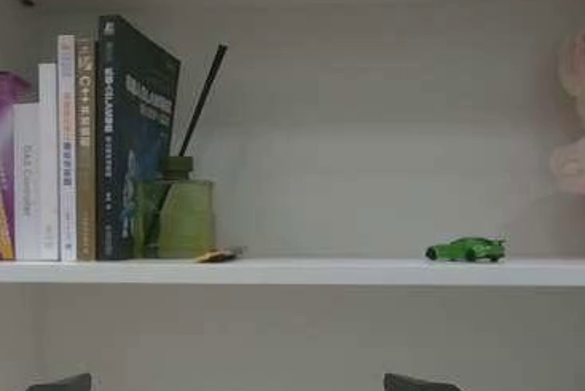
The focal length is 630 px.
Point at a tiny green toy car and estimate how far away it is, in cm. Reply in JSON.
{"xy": [471, 249], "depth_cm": 62.0}
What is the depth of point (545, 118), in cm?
78.0
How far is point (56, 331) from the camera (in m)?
0.86
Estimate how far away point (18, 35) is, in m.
0.79
